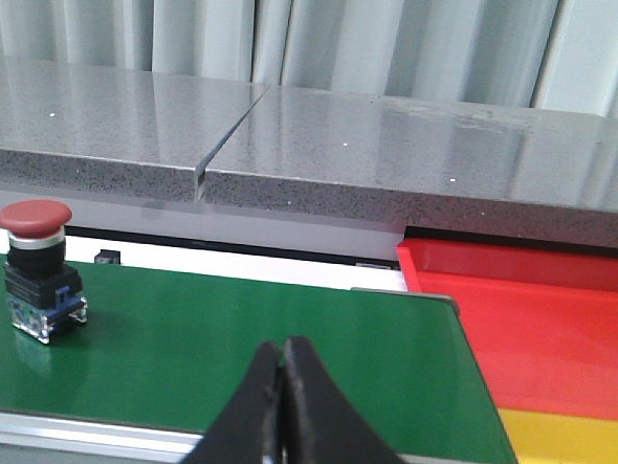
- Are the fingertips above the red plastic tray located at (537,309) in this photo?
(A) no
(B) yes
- (A) no
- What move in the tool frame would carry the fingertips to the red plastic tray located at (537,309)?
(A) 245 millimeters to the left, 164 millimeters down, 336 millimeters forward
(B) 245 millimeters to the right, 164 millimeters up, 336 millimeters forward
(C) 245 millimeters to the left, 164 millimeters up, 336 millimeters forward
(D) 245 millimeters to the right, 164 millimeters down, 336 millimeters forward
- (D) 245 millimeters to the right, 164 millimeters down, 336 millimeters forward
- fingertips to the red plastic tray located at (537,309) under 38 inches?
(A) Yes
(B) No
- (A) Yes
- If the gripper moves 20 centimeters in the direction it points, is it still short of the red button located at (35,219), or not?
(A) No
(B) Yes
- (A) No
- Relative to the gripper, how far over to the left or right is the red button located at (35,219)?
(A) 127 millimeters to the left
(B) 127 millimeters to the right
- (A) 127 millimeters to the left
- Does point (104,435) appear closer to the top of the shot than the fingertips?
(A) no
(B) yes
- (A) no
